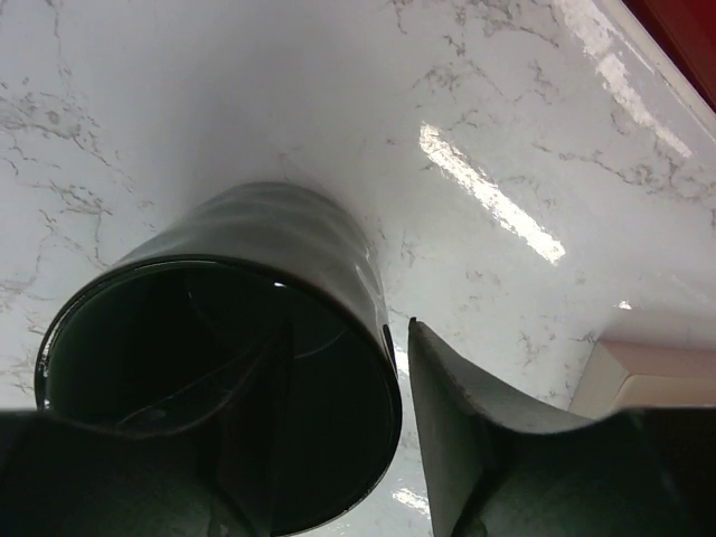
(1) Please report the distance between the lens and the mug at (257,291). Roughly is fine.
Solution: That's 184 mm.
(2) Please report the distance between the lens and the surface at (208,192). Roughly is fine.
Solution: That's 173 mm.
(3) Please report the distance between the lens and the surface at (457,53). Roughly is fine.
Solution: That's 153 mm.
